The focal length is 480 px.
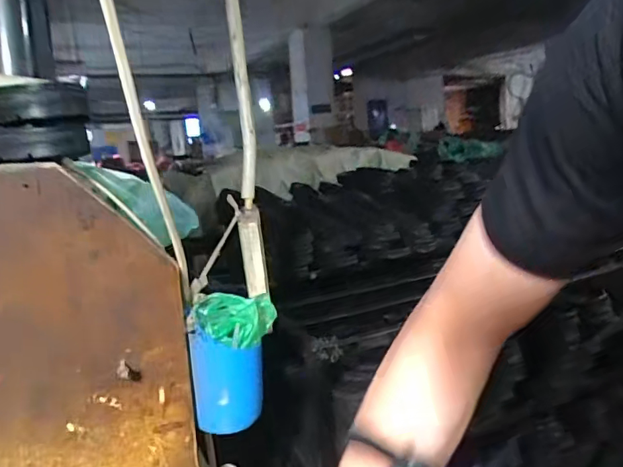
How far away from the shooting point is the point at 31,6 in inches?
19.78

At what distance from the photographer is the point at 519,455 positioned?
1.056 metres

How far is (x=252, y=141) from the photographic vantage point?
0.768 metres

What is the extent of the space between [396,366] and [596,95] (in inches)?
9.83

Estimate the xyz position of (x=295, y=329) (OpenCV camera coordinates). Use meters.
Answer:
(-0.028, 0.168, 0.846)

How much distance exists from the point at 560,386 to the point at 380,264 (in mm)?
493

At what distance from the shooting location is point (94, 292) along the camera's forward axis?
0.434 metres

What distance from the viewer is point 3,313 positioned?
0.401 metres

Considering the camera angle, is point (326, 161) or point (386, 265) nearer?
point (386, 265)

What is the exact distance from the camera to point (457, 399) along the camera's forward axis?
1.310 feet

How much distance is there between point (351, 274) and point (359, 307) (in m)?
0.315

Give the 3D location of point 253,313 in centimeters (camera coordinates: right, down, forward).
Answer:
(-6.3, 8.7, 52.3)

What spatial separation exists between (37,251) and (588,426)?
3.862 ft

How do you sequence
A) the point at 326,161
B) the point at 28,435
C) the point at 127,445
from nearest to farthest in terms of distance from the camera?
the point at 28,435 < the point at 127,445 < the point at 326,161

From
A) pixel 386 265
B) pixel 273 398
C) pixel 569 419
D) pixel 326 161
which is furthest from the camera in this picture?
pixel 326 161

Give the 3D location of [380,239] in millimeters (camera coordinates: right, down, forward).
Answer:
(192, 18, 1370)

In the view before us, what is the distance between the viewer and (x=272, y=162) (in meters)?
2.496

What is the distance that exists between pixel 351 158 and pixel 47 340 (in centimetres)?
236.1

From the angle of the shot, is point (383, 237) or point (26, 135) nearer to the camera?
point (26, 135)

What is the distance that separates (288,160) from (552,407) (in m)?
1.869

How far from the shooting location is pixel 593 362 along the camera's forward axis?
1.103m

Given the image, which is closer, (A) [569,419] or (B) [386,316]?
(B) [386,316]

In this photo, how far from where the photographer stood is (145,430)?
0.482 metres
